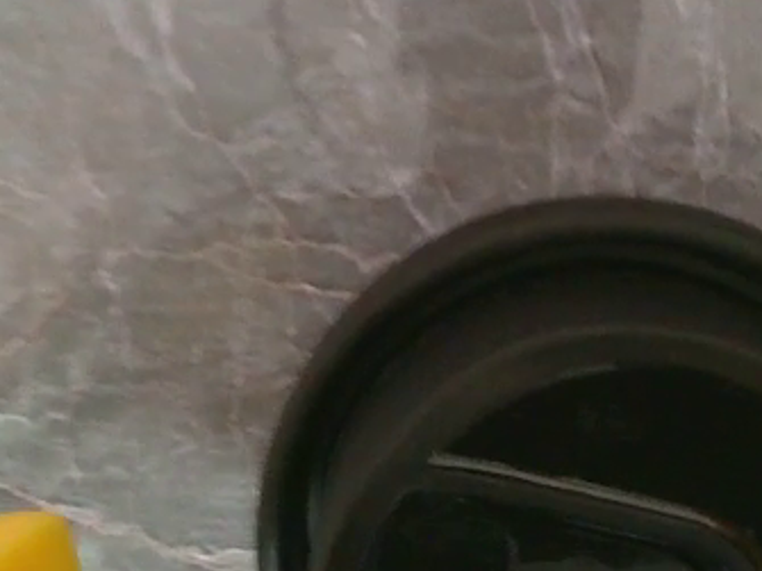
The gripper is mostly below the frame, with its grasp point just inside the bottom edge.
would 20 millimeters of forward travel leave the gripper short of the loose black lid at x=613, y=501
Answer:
No.
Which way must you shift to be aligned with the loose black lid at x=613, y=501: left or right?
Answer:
right
